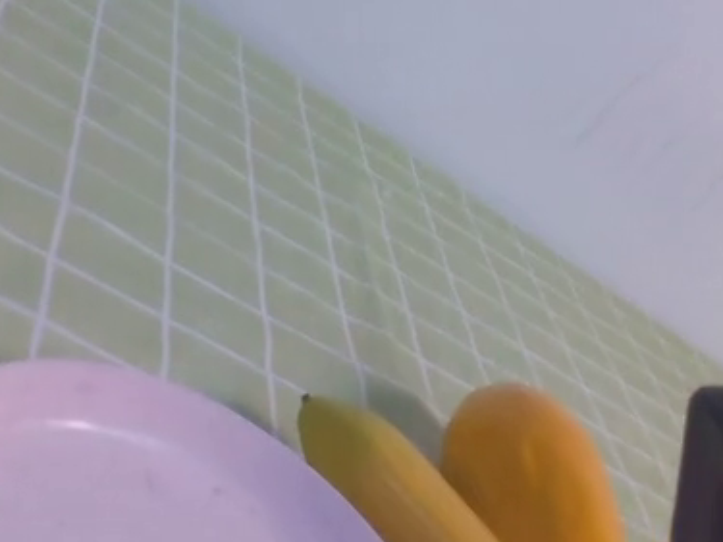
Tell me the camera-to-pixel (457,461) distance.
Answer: 17.4in
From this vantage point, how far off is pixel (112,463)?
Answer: 13.5in
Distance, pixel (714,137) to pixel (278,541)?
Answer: 21.4in
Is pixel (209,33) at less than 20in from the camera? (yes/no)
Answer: No
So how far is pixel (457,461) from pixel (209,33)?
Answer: 14.7in
